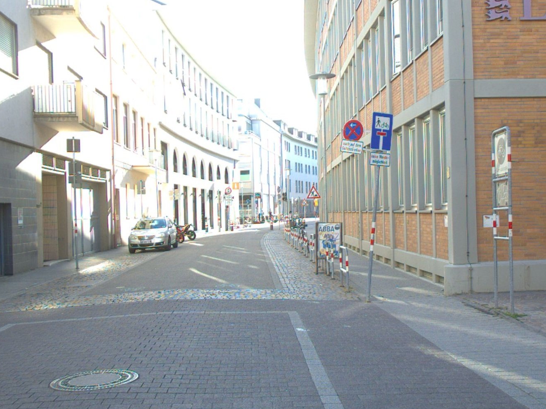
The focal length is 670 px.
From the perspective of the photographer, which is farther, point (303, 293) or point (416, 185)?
point (416, 185)

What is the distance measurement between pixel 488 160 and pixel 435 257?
2363 millimetres

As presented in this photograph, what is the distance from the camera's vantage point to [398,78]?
16.5 meters

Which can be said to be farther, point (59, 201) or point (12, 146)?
point (59, 201)

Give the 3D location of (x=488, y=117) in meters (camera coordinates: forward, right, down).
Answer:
(12.15, 3.96, -1.54)

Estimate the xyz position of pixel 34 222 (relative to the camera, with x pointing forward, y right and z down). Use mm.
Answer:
(20542, -7256, 524)

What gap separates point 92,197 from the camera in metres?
29.9

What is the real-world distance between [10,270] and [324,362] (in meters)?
14.2

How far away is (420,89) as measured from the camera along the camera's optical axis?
14.4 meters

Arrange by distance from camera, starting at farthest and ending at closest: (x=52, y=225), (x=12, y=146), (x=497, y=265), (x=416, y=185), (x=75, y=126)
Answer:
(x=52, y=225)
(x=75, y=126)
(x=12, y=146)
(x=416, y=185)
(x=497, y=265)

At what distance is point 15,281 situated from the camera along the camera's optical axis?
17.5m

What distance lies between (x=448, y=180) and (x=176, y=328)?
6257 millimetres

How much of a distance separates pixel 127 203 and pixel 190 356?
30.0 m

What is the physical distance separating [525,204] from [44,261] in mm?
15250

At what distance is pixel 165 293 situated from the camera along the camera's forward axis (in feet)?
42.1

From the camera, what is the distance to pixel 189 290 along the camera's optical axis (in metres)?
13.2

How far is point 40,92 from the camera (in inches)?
810

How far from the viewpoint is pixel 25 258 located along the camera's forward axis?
1966 centimetres

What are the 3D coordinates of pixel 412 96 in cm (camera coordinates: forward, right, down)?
(1512, 318, -234)

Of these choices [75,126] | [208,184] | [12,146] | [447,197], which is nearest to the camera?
[447,197]

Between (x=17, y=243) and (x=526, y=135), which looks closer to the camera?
(x=526, y=135)

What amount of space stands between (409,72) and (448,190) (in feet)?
12.4

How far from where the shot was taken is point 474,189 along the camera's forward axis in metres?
12.0
